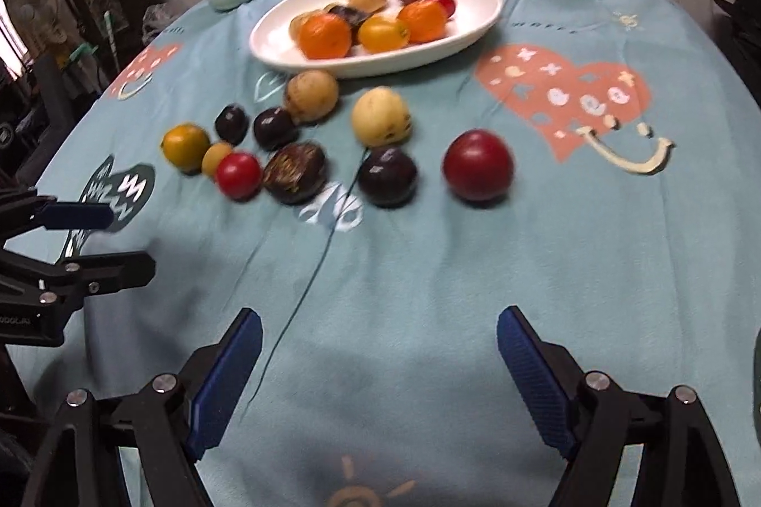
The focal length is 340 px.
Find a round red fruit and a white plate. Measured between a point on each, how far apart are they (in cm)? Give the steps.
Round red fruit: pixel (477, 164), depth: about 16.7 cm
White plate: pixel (481, 3), depth: about 28.9 cm
Offset across the image: about 20.1 cm
Depth offset = 28.9 - 16.7 = 12.2 cm
Total distance = sqrt(offset across the image^2 + depth offset^2) = sqrt(20.1^2 + 12.2^2) = 23.5 cm
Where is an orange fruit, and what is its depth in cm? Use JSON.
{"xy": [325, 38], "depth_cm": 25.0}
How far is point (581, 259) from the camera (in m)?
0.158
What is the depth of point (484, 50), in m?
0.270
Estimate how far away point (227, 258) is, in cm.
19.5
